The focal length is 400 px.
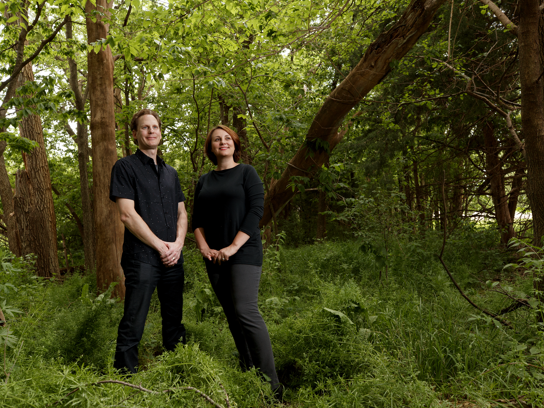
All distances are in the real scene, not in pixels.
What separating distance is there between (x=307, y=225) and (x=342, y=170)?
12.6m

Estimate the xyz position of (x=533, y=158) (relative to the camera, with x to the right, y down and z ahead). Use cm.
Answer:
(230, -40, 355)

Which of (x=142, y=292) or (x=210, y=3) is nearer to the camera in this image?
(x=142, y=292)

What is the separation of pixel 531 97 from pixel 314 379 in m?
3.07

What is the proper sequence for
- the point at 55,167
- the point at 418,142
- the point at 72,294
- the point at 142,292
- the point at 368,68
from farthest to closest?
the point at 55,167, the point at 418,142, the point at 72,294, the point at 368,68, the point at 142,292

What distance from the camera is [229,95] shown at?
7.38 metres

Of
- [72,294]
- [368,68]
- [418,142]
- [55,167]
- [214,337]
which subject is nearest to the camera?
[214,337]

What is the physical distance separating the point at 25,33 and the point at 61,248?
16286 mm

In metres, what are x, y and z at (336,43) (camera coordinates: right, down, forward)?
(1.37, -3.44, 8.53)

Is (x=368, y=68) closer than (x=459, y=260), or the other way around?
(x=368, y=68)

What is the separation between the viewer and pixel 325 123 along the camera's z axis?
18.4ft

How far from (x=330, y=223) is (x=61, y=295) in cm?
1290

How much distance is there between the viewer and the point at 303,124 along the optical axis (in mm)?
5287

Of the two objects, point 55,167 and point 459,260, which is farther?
point 55,167

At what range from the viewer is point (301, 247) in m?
12.5

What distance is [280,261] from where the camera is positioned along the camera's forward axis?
6.44 meters

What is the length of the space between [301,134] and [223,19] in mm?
2229

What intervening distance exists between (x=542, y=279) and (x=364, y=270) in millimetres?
2867

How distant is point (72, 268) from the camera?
1381cm

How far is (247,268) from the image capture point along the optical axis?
2932mm

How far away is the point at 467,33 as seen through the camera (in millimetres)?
7634

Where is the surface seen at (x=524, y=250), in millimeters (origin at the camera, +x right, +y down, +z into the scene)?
(2083, 382, 3324)

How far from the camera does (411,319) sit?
3494mm
